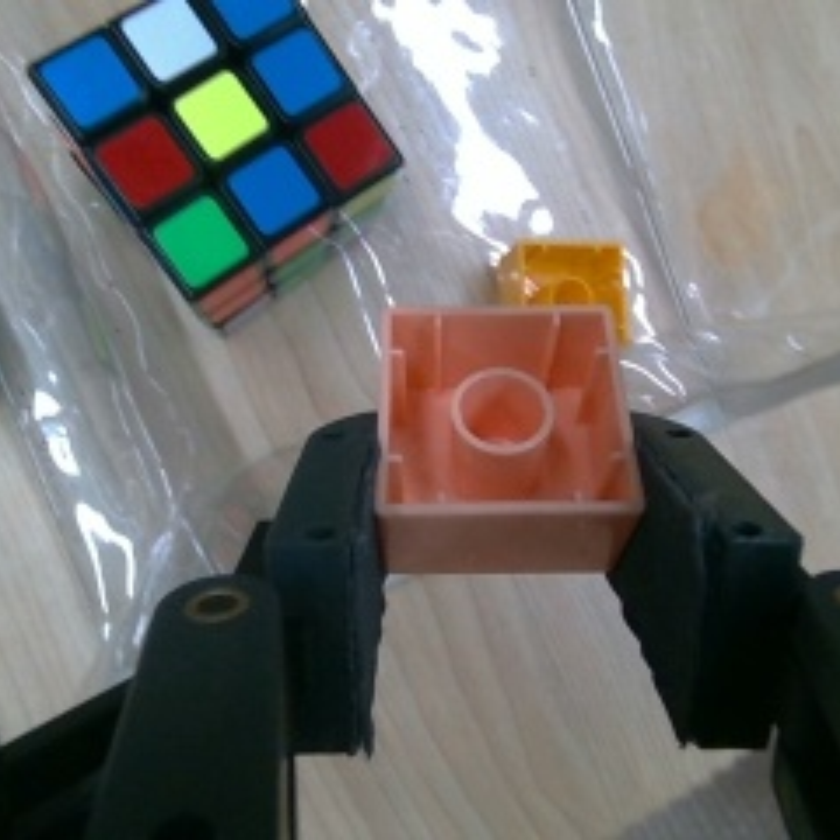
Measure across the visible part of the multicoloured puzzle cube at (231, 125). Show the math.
Real size ≈ 5.5 cm
Opposite edges: (117, 203), (334, 56)
Apparent size = √((334 - 117)² + (203 - 56)²) = 262 px
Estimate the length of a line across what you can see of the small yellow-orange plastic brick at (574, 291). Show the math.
Real size ≈ 3.7 cm
Opposite edges: (497, 287), (627, 294)
Apparent size = √((627 - 497)² + (294 - 287)²) = 130 px
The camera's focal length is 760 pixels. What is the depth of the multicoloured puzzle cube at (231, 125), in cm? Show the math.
Depth = focal length × real size / apparent size = 760 × 5.5 / 262 = 16.0 cm
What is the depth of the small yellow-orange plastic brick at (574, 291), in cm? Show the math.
Depth = focal length × real size / apparent size = 760 × 3.7 / 130 = 21.6 cm
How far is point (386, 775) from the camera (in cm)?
22.0
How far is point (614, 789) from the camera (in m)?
0.24
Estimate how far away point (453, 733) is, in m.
0.23
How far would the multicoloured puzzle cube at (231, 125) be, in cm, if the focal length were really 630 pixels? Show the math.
Depth = focal length × real size / apparent size = 630 × 5.5 / 262 = 13.2 cm
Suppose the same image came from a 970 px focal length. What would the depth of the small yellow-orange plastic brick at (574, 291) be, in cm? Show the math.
Depth = focal length × real size / apparent size = 970 × 3.7 / 130 = 27.6 cm
